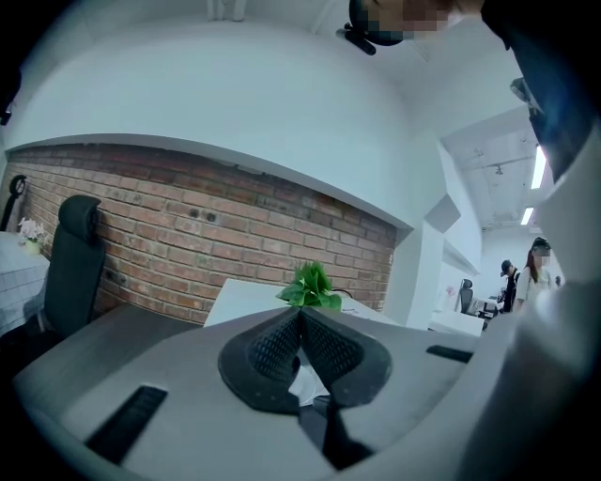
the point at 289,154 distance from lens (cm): 46.5
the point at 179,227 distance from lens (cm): 44.9
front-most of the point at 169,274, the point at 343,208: point at 169,274
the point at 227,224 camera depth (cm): 51.6
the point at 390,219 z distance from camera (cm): 71.4
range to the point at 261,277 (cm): 55.9
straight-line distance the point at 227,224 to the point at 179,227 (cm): 19.3
